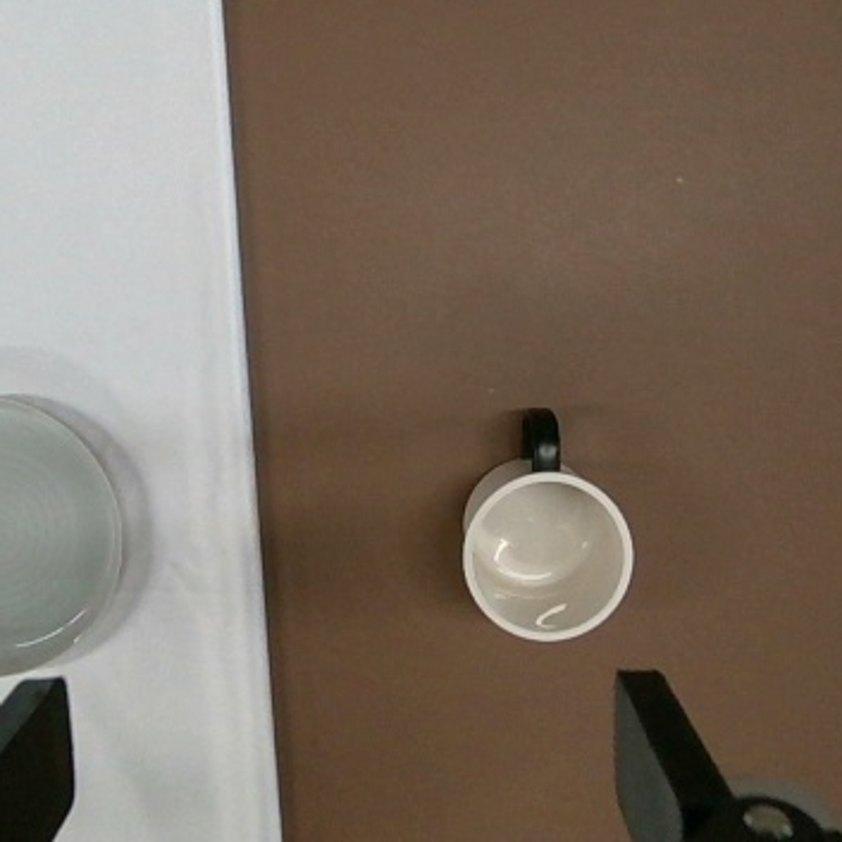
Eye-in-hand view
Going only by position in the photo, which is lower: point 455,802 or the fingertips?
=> point 455,802
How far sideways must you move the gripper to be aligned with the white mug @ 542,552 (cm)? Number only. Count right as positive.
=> 10.3
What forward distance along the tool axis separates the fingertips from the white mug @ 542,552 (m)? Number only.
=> 0.415
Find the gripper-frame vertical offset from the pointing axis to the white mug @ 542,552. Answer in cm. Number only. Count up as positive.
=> -11.6
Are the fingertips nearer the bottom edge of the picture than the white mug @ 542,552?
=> yes
